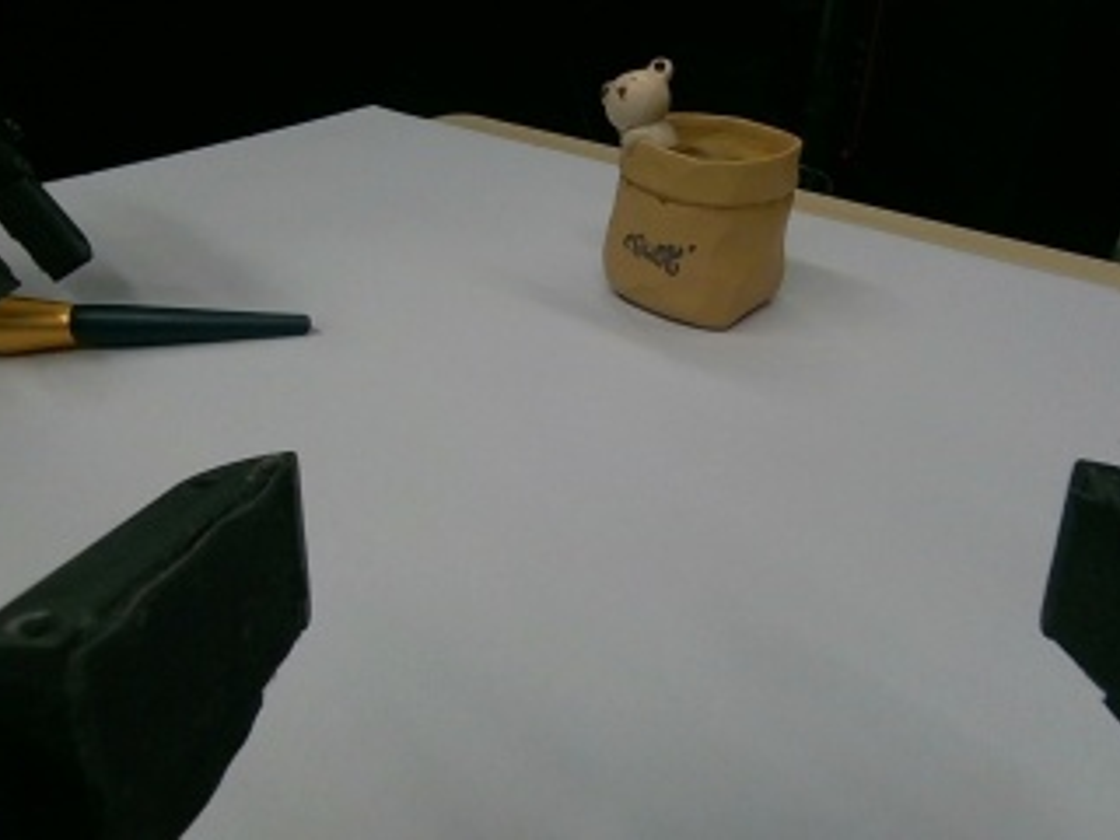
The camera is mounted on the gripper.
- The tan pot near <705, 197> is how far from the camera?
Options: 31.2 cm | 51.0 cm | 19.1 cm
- 31.2 cm
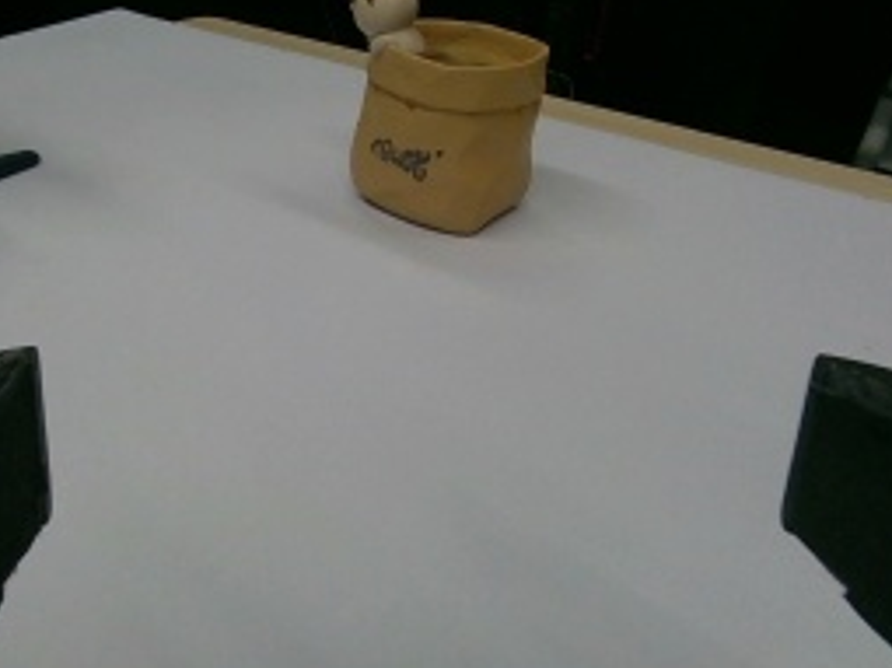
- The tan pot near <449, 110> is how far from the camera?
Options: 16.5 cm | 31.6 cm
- 31.6 cm
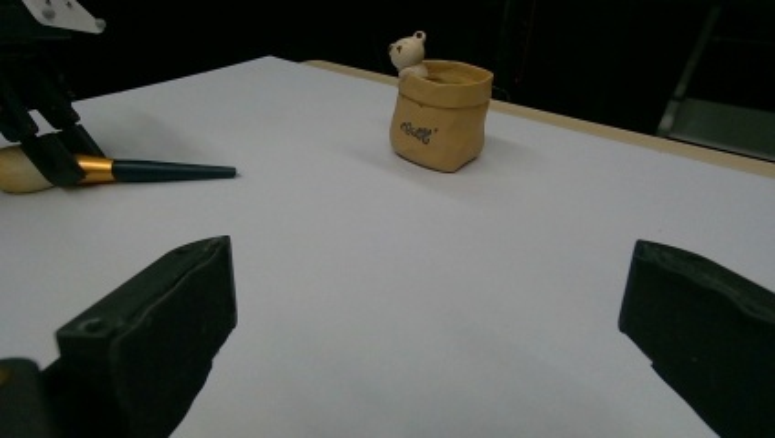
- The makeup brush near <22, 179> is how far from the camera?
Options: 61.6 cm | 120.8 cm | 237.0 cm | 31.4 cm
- 31.4 cm
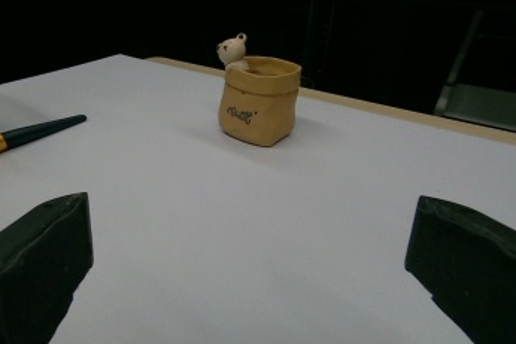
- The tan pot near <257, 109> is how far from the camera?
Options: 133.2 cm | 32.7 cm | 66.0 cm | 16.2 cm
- 32.7 cm
